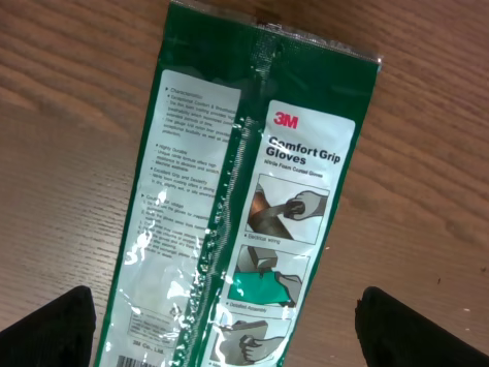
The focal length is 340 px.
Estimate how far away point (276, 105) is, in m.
0.213
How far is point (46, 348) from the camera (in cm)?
7.2
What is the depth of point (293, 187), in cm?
22.1
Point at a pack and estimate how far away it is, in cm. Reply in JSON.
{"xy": [262, 88], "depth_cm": 21.2}
